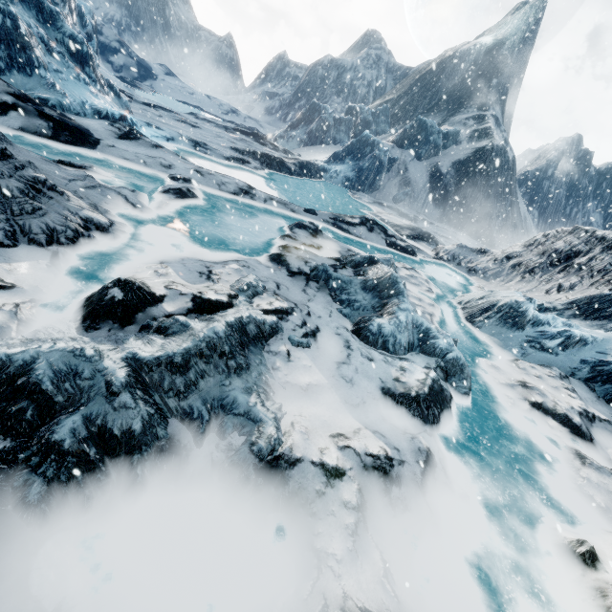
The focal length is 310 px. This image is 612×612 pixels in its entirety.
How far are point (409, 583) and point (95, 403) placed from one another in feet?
12.6

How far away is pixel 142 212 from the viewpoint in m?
8.37

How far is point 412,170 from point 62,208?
126 feet

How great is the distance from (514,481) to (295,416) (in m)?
4.18

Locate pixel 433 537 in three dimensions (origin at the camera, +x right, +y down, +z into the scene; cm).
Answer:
(159, 288, 380)

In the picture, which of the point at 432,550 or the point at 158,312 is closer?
the point at 432,550

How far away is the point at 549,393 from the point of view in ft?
25.5

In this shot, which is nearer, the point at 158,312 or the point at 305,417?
the point at 305,417

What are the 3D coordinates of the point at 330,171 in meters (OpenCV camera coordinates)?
(2.67, -14.72, 33.53)

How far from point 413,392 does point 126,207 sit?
8.50 m

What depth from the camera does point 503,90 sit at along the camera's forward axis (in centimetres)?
4656

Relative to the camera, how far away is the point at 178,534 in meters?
2.99

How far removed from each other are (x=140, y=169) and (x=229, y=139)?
823 inches

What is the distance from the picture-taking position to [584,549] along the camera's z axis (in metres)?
4.09

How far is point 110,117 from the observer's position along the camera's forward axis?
49.9 feet

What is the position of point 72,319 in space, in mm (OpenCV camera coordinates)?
(-3402, 202, 4453)

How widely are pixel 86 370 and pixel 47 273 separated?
111 inches

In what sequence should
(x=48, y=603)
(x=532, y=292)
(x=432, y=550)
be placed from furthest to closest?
(x=532, y=292), (x=432, y=550), (x=48, y=603)

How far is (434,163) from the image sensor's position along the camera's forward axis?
124ft

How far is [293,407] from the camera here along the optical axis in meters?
4.53

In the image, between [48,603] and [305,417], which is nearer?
[48,603]

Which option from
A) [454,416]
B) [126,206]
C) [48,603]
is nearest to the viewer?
[48,603]

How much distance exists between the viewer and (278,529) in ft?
10.7
